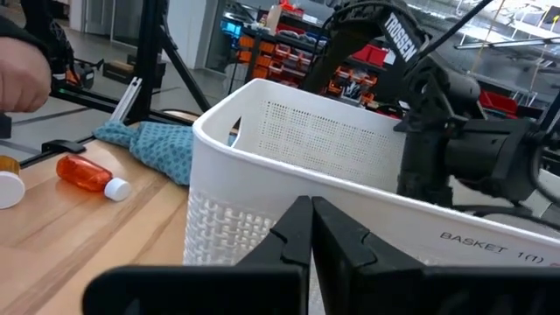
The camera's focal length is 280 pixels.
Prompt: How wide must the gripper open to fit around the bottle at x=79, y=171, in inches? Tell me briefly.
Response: Close to 1.4 inches.

